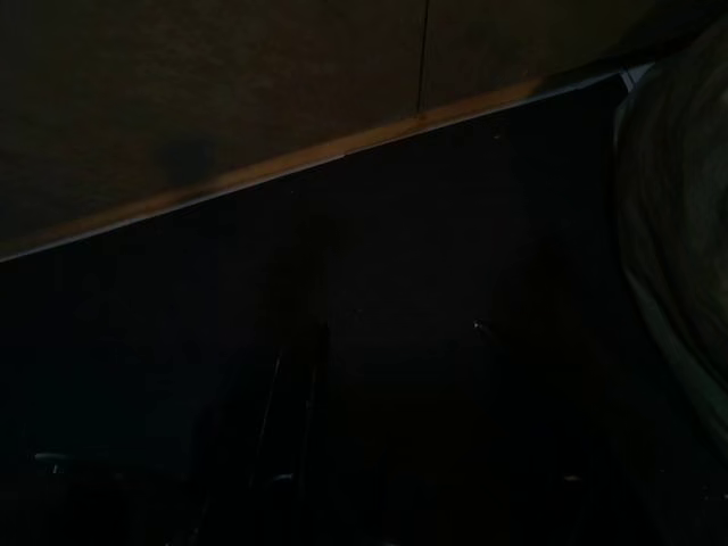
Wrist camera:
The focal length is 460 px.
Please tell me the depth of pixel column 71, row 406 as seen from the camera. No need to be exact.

Roughly 0.72m from the viewpoint.

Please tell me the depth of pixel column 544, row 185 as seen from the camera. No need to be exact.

Roughly 0.76m from the viewpoint.

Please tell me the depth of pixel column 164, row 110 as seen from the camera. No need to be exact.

Roughly 0.53m from the viewpoint.

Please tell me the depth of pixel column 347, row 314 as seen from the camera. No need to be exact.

Roughly 0.73m from the viewpoint.

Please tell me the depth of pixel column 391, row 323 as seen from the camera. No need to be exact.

Roughly 0.72m from the viewpoint.

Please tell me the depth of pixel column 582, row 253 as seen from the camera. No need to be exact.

Roughly 0.73m from the viewpoint.

